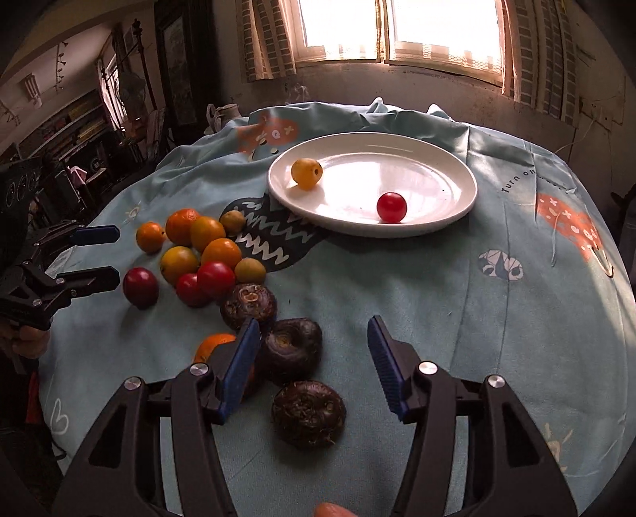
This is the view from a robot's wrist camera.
Q: The dark red fruit at 141,287 is how far from the white plate at 456,216?
A: I get 12 inches.
Q: Along the camera's optical axis, how much farther is the small red tomato at 390,207 than the white plate at 456,216?
A: Estimated 1 inch.
Q: How far back from the lens is the dark red fruit at 141,287?
A: 7 inches or so.
Q: I'm trying to figure out if the point at 130,286 or the yellow fruit at 307,173 is closer to the camera. Which?
A: The point at 130,286 sits closer.
